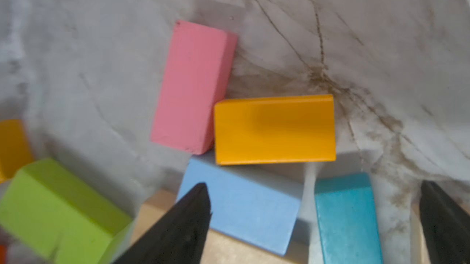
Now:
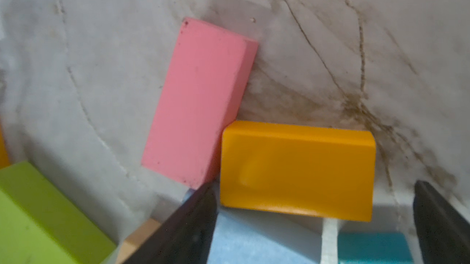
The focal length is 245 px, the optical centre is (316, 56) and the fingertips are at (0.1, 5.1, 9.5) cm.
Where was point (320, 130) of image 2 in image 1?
[292, 97]
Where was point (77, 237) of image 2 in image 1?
[100, 212]
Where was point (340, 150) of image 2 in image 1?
[306, 107]
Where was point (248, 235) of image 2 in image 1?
[242, 185]
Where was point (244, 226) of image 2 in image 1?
[238, 177]
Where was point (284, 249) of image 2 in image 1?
[272, 192]
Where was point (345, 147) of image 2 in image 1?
[309, 104]
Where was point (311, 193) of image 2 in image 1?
[288, 145]
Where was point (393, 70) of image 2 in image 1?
[345, 44]
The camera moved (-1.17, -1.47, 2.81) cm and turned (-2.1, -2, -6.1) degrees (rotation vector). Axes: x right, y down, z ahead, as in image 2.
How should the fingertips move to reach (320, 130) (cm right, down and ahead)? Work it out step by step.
Same point in image 1: (292, 97)
Lens distortion: small
With the camera's turn undone = (292, 97) rotated by (2.1, 2, 6.1) degrees = (297, 85)
Shift in y = 85 - 130 = -45 px
Pixels from centre = 85 - 56 = 29 px
Depth = (focal length * move down - pixels from centre * move ahead) / shift = (245 * (-1.47) - 29 * 2.81) / (-45) = (-360.15 - 81.49) / (-45) = -441.64 / (-45) = 9.8 cm
Right of the camera ~ 0.2 cm
Down from the camera ~ 2.8 cm
From the fingertips = (right, down, depth) - fingertips = (0.2, 2.8, 9.8) - (0.1, 5.1, 9.5) = (0.1, -2.3, 0.3) cm
Between the fingers? no
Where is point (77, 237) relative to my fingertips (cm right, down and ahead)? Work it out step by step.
Same point in image 1: (100, 212)
Lens distortion: small
With the camera's turn undone = (100, 212) rotated by (2.1, 2, 6.1) degrees = (105, 173)
Shift in y = 173 - 237 = -64 px
Pixels from centre = 173 - 56 = 117 px
Depth = (focal length * move down - pixels from centre * move ahead) / shift = (245 * (-1.47) - 117 * 2.81) / (-64) = (-360.15 - 328.77) / (-64) = -688.92 / (-64) = 10.8 cm
Right of the camera ~ -10.6 cm
Down from the camera ~ 7.5 cm
From the fingertips = (right, down, depth) - fingertips = (-10.6, 7.5, 10.8) - (0.1, 5.1, 9.5) = (-10.7, 2.4, 1.3) cm
Between the fingers? no
